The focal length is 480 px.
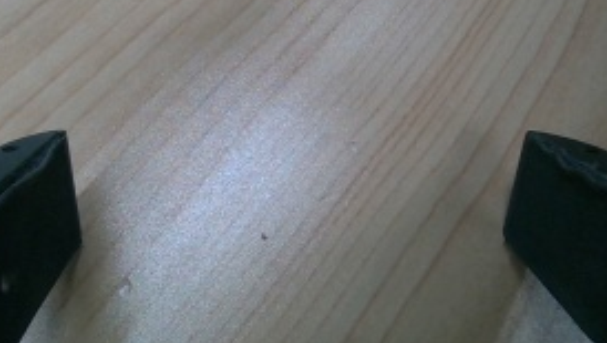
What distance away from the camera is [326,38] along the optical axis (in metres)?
0.117

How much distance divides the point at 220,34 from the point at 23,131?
0.050 metres

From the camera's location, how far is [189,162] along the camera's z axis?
101 mm

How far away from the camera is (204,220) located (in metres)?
0.097

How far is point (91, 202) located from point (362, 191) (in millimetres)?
57

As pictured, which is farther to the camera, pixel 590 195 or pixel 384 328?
pixel 384 328

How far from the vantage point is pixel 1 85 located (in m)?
0.104

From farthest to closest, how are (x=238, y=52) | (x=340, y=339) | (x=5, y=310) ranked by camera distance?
(x=238, y=52), (x=340, y=339), (x=5, y=310)

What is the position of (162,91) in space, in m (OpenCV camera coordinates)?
(-0.032, -0.018, 0.107)

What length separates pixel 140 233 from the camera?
0.095 m

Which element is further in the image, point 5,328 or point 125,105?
point 125,105

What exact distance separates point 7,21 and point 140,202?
60 mm

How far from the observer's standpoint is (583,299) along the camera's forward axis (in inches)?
2.96

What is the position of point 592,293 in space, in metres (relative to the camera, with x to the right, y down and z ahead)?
(0.042, 0.018, 0.074)

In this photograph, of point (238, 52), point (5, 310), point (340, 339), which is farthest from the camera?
point (238, 52)

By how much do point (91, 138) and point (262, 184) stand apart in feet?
0.128

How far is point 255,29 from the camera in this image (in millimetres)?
116

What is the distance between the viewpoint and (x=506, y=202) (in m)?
0.106

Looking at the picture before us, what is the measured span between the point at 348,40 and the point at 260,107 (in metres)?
0.029

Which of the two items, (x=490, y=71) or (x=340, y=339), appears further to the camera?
(x=490, y=71)

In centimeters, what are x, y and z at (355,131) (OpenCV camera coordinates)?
(1.1, -0.9, 10.8)

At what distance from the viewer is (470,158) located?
0.109 m
